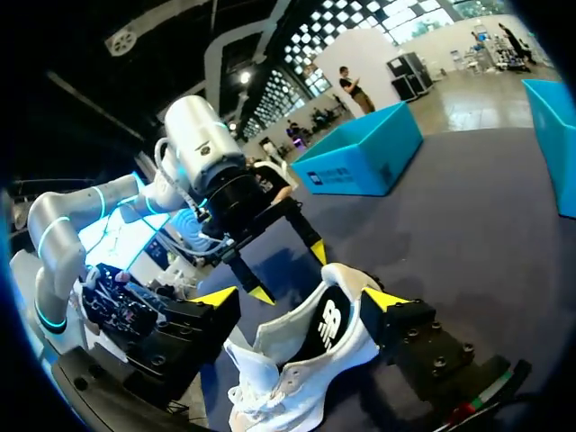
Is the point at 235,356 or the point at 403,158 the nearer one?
the point at 235,356

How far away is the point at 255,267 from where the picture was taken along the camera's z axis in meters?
0.575

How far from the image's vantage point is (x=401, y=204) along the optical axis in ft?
1.169

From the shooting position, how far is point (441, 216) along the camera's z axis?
10.34 inches

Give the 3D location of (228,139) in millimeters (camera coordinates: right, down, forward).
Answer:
(-107, -122, 247)

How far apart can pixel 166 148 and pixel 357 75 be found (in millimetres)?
6033

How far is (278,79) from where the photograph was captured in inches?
233.28

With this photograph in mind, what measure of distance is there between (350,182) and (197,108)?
0.397 m

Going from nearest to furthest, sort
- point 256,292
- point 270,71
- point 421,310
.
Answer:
point 421,310
point 256,292
point 270,71

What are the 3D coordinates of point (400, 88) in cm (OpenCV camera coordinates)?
(271.1, -362.5, 370.2)

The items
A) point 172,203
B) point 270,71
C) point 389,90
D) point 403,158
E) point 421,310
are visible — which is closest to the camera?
point 421,310

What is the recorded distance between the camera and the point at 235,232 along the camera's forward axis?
24.7 centimetres

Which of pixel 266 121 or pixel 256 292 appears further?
pixel 266 121

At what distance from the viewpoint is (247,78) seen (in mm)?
5731

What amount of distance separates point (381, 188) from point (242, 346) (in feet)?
1.355

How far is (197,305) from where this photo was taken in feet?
0.255

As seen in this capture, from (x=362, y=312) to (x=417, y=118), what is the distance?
4042mm

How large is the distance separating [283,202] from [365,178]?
0.257 m

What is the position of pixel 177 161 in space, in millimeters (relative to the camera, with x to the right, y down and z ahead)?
(-217, -106, 272)

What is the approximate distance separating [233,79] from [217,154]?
25.331 ft

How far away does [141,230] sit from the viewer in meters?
1.322

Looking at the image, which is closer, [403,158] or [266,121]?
[403,158]

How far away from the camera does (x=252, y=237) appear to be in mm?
261
